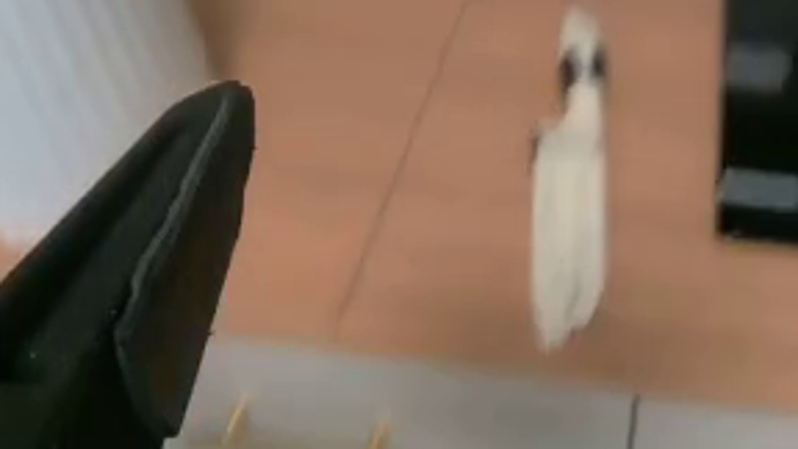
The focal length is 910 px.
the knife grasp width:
2 inches
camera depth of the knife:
21 inches
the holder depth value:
16 inches
